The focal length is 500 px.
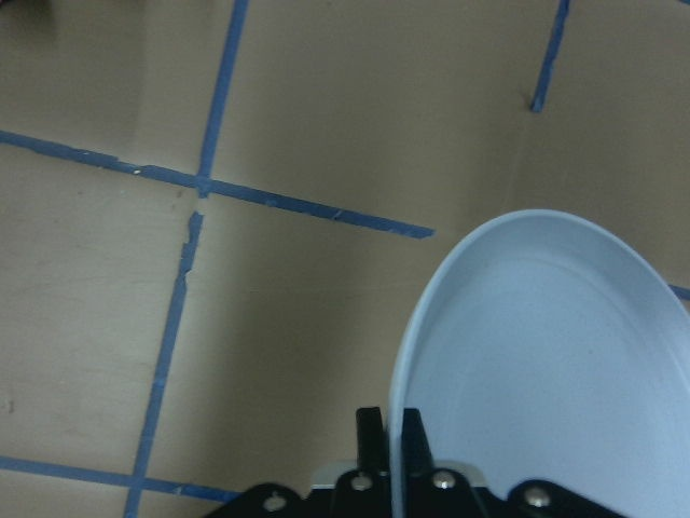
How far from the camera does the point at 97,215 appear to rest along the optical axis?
1.179 feet

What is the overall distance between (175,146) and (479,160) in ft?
0.764

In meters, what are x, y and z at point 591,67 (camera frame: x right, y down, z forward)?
(0.196, -0.155, 0.404)

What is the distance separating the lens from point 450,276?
206mm

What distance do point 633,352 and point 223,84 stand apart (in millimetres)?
311

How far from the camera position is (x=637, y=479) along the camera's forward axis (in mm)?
224

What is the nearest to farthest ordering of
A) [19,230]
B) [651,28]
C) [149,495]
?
[19,230], [149,495], [651,28]

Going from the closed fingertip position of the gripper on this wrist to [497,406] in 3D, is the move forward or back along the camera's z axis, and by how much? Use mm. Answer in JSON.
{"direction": "forward", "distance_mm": 55}

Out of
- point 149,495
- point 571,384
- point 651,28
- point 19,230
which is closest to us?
point 571,384

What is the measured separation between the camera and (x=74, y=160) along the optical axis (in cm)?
35.4

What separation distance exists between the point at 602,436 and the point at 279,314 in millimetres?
234

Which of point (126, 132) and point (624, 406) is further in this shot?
point (126, 132)

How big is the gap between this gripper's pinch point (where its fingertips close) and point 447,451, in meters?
0.059

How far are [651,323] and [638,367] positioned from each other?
0.071ft

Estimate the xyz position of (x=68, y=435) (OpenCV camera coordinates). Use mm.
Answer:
(-209, 132, 369)

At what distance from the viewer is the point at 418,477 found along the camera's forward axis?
0.116 meters

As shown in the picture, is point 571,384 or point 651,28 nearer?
point 571,384

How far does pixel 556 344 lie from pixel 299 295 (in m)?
0.208

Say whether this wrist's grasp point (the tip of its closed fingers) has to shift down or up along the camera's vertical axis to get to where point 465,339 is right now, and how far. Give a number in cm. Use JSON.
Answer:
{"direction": "up", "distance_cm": 2.3}

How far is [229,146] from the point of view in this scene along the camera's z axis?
36.9 centimetres

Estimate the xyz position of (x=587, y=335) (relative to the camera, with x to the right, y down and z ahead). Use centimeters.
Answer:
(10.9, 3.5, 22.9)

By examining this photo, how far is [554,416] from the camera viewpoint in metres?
0.223

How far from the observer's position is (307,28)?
370mm

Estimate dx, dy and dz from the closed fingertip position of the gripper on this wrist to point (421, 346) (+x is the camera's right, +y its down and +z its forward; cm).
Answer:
(1.7, -2.3, 3.8)

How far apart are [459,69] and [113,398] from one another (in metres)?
0.364

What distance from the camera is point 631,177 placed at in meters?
0.418

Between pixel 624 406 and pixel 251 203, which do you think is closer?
pixel 624 406
